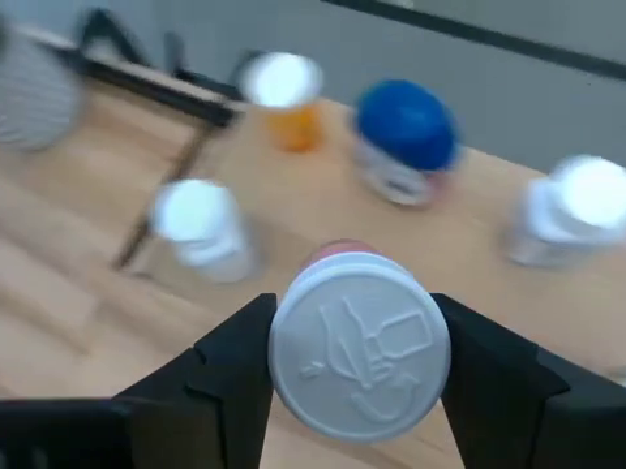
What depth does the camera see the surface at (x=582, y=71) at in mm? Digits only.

1457

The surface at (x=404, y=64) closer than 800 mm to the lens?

no

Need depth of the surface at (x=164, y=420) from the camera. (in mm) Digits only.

43

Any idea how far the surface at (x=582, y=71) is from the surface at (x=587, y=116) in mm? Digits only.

188

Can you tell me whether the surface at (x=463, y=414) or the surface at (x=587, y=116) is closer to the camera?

surface at (x=463, y=414)

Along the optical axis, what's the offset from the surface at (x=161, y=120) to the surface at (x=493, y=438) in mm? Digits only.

-491

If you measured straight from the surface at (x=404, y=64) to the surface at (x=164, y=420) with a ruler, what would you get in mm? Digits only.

1690

